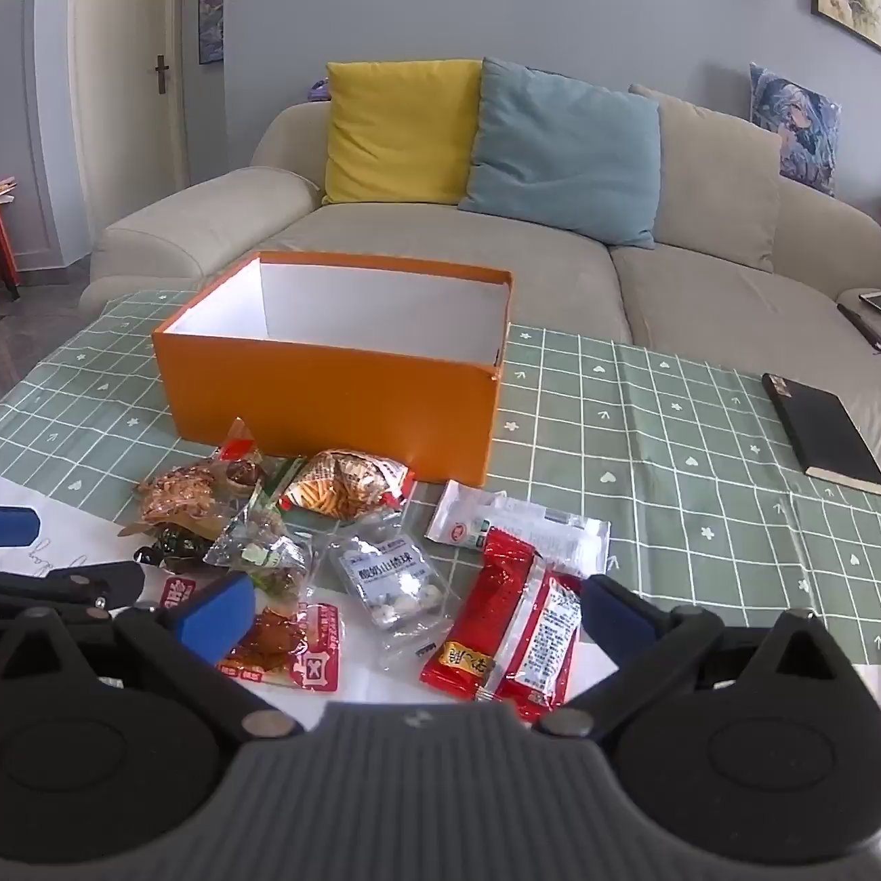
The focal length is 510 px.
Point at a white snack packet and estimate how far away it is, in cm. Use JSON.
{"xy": [571, 543], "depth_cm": 36.7}
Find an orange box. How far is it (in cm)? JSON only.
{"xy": [379, 356], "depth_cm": 35.5}
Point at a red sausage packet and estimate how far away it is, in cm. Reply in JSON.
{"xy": [511, 640], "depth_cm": 28.7}
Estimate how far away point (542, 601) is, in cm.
30.6
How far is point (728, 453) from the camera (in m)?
0.471
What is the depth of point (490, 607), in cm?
30.3
